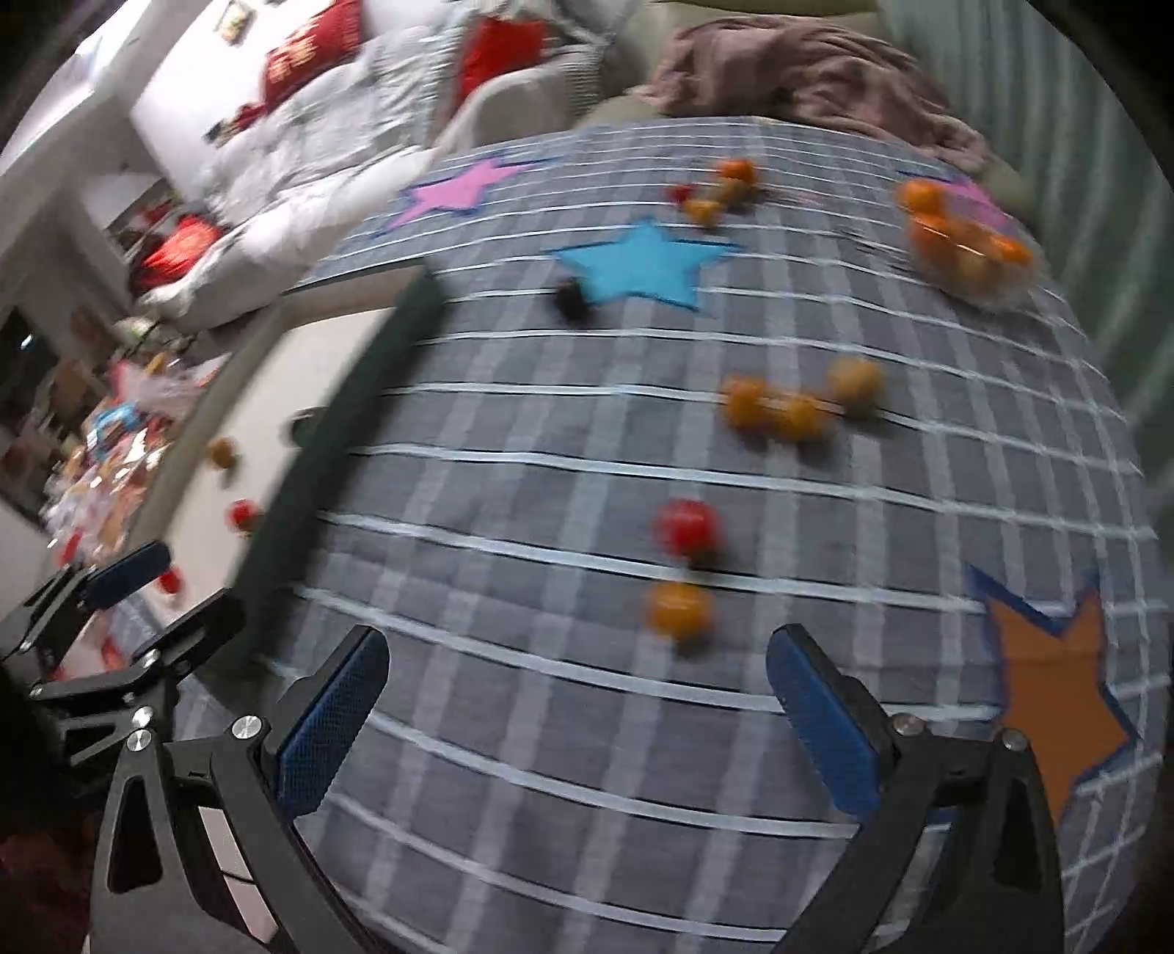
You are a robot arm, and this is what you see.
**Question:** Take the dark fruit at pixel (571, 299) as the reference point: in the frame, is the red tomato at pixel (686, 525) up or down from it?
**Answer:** Down

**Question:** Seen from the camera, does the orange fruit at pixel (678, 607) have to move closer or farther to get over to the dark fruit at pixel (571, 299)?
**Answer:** Farther

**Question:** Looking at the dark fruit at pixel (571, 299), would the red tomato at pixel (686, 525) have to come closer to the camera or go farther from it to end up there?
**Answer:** Farther

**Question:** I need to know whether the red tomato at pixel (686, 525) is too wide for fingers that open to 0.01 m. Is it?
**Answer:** Yes

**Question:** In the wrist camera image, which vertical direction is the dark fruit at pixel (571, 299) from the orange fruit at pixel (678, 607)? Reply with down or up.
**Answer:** Up

